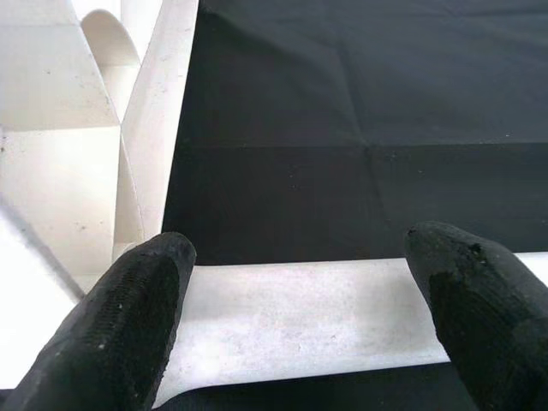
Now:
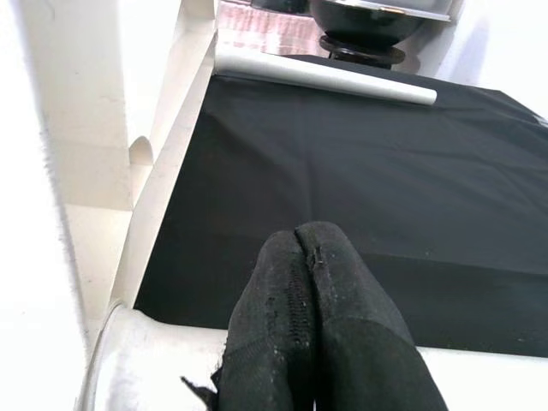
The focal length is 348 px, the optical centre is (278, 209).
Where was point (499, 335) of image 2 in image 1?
out of view
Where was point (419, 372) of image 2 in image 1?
on the gripper
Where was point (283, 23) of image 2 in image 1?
out of view
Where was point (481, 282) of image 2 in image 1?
out of view
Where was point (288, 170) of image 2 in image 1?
[317, 64]
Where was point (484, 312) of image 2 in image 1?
out of view
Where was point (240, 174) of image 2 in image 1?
[258, 78]
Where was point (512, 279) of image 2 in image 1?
out of view
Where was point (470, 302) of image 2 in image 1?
out of view
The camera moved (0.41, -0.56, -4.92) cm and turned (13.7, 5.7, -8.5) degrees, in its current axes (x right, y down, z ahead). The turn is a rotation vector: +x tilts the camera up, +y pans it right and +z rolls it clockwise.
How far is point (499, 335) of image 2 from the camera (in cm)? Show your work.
Same point in image 1: out of view, so can't triangulate
Depth by eye ≈ 22.8 cm
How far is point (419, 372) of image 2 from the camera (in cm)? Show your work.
Same point in image 1: it moves with the camera, so can't triangulate
Depth by eye ≈ 5.5 cm
